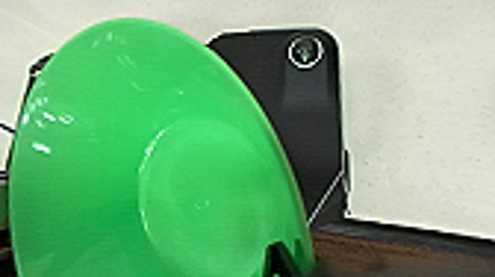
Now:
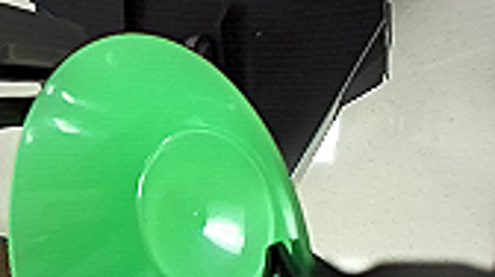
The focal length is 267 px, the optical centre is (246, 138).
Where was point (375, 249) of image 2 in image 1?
out of view
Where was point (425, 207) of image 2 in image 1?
out of view
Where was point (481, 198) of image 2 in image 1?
out of view
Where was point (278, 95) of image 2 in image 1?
hidden
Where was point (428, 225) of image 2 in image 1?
out of view
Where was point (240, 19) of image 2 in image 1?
hidden
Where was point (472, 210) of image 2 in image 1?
out of view
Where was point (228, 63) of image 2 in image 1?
hidden
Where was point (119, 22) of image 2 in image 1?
hidden
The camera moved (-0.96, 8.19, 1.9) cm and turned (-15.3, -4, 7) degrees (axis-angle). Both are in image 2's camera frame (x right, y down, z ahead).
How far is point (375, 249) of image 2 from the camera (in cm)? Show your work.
Same point in image 1: out of view, so can't triangulate
Depth by eye ≈ 72.5 cm
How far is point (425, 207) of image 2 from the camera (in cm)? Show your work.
Same point in image 1: out of view, so can't triangulate
Depth by eye ≈ 66.8 cm
